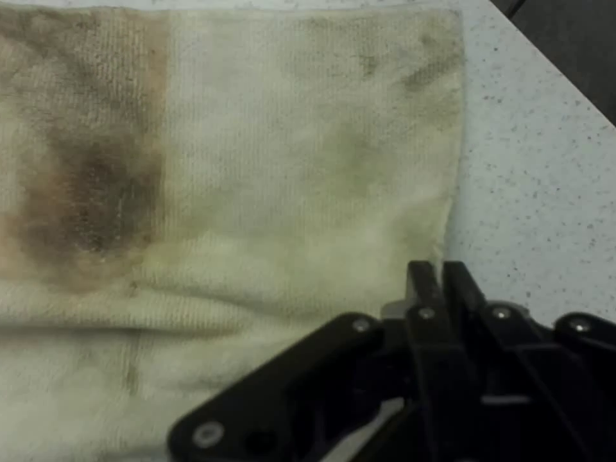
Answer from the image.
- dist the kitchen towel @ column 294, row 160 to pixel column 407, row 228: 5.6 cm
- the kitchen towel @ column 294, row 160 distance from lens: 20.4 cm
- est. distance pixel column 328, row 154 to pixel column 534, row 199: 9.1 cm
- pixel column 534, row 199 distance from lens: 19.7 cm
